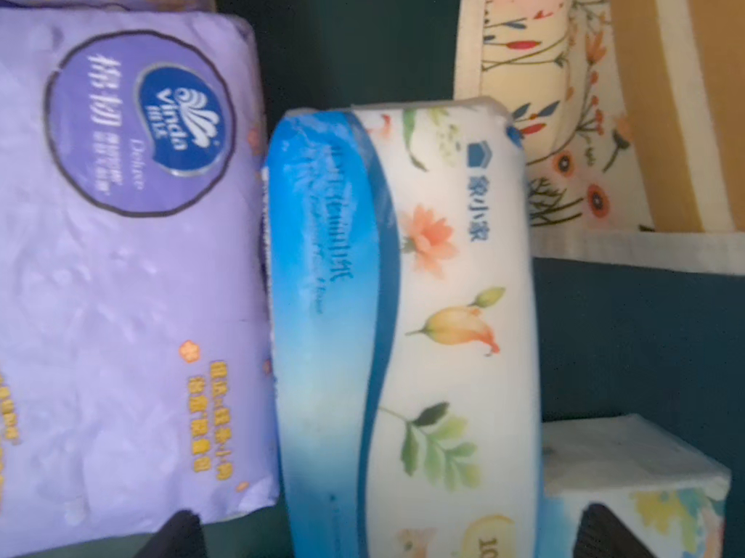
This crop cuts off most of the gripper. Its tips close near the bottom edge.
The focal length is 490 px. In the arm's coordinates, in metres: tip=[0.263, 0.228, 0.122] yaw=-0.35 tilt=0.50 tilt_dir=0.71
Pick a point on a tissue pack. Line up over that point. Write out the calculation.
Tissue pack: at (406, 382)
Going straight down, the gripper lands at: (352, 492)
Error right in the picture ≈ 0.012 m
Error up in the picture ≈ 0.026 m
Picture right, in the arm's axes = (cos(yaw), sin(yaw)) = (cos(-0.35), sin(-0.35)) = (0.939, -0.343)
Picture up, in the arm's axes = (-sin(yaw), cos(yaw)) = (0.343, 0.939)
Move = error right × picture right + error up × picture up = 0.012 × (0.939, -0.343) + 0.026 × (0.343, 0.939) = (0.020, 0.020) m
New position = tip + move = (0.263, 0.228) + (0.020, 0.020) = (0.283, 0.248) m
Length of the move = √(0.020² + 0.020²) = 0.028 m
Lined up before moving (within 0.02 m)? 0.028 ≥ 0.02, so no
